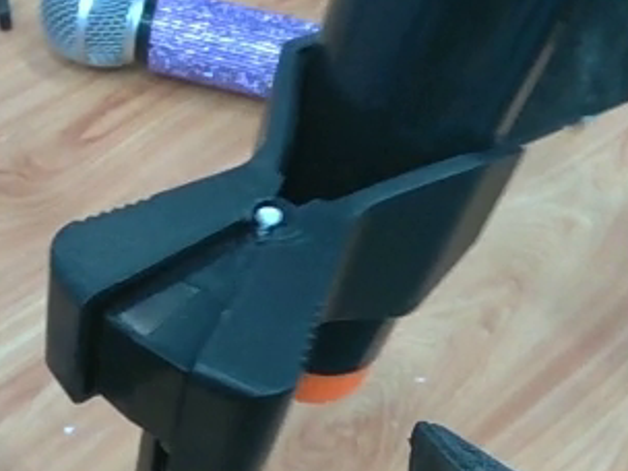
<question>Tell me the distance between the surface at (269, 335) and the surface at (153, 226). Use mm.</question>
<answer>24mm</answer>
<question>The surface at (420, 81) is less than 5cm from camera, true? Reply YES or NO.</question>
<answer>NO</answer>
